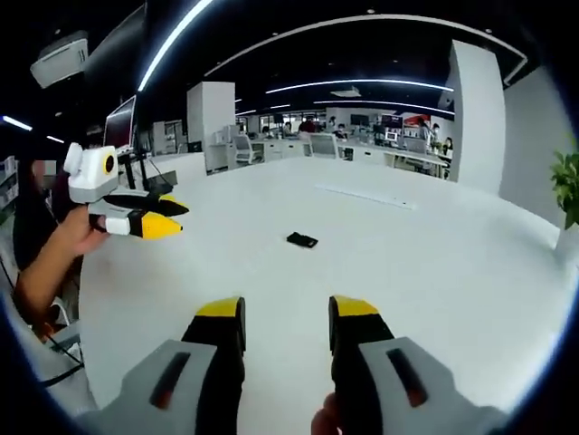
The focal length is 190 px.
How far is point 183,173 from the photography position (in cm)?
187.7

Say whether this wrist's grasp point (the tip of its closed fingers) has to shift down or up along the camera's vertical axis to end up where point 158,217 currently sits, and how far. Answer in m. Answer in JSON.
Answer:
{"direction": "up", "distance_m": 0.059}

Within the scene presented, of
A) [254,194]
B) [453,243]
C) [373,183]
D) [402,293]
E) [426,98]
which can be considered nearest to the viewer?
[402,293]

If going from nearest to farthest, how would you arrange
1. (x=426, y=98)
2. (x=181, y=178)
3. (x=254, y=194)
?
(x=254, y=194) → (x=181, y=178) → (x=426, y=98)

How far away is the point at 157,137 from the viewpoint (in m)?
4.336

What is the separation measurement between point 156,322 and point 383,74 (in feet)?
16.003

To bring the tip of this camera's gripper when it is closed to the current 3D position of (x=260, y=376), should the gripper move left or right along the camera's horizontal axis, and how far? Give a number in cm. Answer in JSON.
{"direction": "left", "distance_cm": 3.2}

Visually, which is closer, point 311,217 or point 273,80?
point 311,217

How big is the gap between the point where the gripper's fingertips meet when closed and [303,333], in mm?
42

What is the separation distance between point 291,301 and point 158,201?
0.719 ft

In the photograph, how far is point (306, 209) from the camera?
0.404 meters

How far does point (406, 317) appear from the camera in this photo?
144 millimetres

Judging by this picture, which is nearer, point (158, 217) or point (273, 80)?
point (158, 217)

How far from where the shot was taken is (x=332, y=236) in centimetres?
29.8

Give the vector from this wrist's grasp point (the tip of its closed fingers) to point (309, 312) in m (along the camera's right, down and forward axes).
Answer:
(0.009, 0.030, 0.036)

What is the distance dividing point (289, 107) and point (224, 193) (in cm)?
553.3

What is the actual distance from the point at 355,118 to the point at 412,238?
5.292m

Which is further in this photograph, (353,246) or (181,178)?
(181,178)

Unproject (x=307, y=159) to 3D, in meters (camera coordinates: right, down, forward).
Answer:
(0.104, -0.334, 1.035)

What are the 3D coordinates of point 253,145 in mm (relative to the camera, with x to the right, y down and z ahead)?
(-679, -1452, 3524)

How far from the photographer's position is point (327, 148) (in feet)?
7.831

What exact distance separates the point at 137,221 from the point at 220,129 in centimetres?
491.1

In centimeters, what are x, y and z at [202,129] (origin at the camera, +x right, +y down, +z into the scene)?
(-210.2, -220.8, 398.1)

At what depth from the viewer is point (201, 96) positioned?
3.674 metres

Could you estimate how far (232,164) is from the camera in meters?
3.780

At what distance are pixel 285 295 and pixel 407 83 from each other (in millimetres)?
4921

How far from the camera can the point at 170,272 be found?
20.5 centimetres
